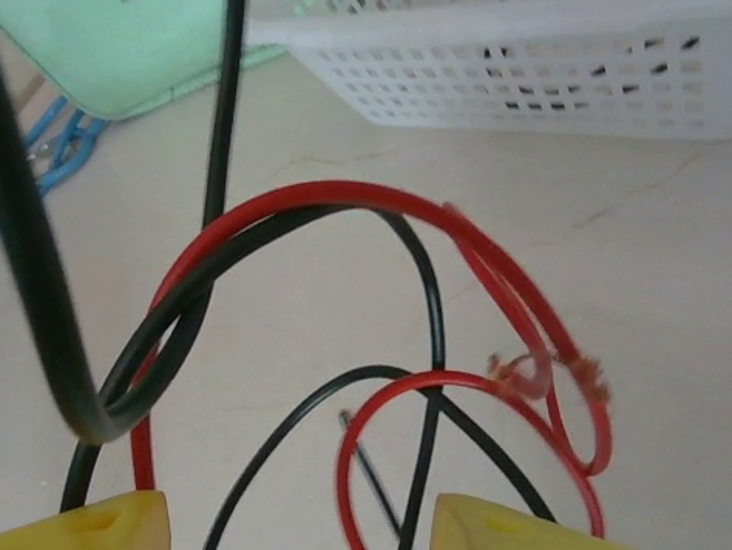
Which direction, left or right, would you tug the mint-green pouch at 115,16 to get it farther from the middle of the image?

left

For someone standing in front of the camera and facing it, is the mint-green pouch at 115,16 to their left or right?

right

